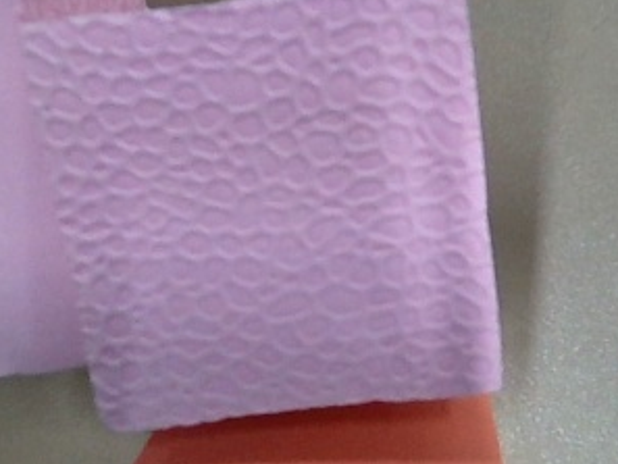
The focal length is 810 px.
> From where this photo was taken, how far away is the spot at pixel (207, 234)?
Around 4.4 inches.
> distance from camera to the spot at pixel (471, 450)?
Around 4.7 inches.
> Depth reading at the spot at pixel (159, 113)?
Around 4.3 inches.
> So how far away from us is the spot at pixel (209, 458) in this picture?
Around 4.8 inches.
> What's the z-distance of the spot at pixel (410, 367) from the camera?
Around 4.4 inches.
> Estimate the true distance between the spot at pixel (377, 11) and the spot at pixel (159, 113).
Around 1.3 inches.
